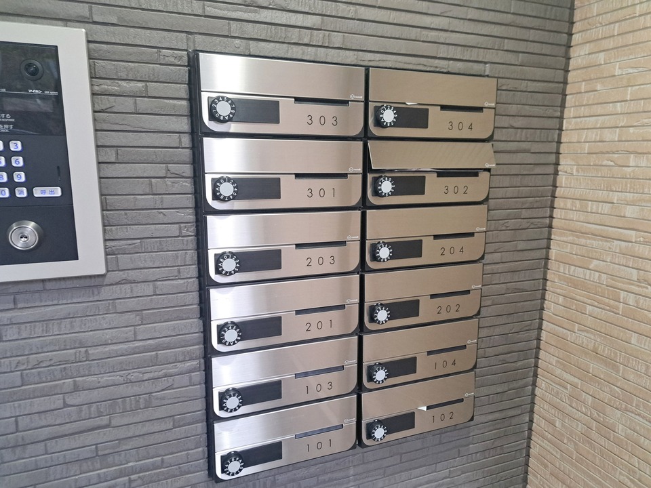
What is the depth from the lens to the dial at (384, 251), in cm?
82.5
